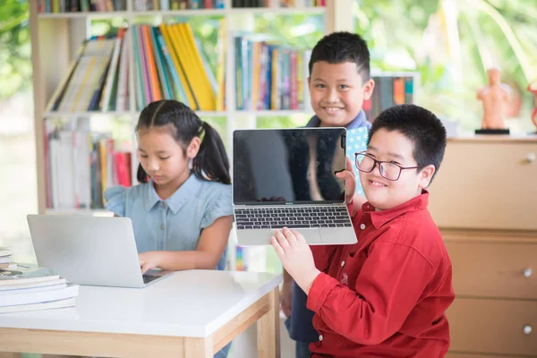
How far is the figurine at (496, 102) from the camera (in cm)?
391.6
